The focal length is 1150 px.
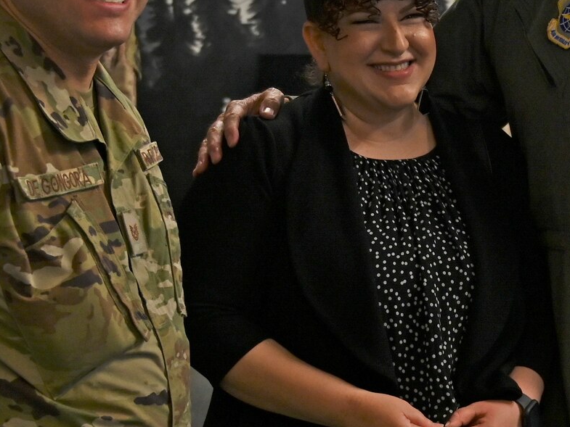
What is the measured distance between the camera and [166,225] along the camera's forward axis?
1.48 metres

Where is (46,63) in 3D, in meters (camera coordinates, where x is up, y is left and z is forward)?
(0.18, 0.28, 1.37)

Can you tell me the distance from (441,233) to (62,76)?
0.57 metres

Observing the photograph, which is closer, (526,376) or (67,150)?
(67,150)

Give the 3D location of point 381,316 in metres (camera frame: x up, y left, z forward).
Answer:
(-0.14, -0.13, 1.55)

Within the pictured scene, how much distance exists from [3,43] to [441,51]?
2.70ft

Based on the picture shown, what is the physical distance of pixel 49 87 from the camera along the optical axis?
136 centimetres

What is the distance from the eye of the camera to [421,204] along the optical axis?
1625 mm

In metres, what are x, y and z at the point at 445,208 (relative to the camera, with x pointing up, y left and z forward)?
(0.01, -0.23, 1.64)

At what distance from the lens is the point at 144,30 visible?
6.37 metres

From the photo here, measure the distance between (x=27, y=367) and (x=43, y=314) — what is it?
7cm

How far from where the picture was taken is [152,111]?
6.43 m

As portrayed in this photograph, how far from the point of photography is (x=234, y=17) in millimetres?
6394

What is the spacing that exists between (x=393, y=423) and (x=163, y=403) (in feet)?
0.99

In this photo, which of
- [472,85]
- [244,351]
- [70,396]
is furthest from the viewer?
[472,85]

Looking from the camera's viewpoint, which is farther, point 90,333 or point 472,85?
point 472,85

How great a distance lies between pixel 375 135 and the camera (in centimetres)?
166

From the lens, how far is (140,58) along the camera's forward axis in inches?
251

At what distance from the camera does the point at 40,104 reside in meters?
1.33

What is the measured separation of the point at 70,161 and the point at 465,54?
804 millimetres

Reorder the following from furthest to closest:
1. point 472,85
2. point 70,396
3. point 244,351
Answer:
1. point 472,85
2. point 244,351
3. point 70,396

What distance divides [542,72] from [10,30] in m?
0.82
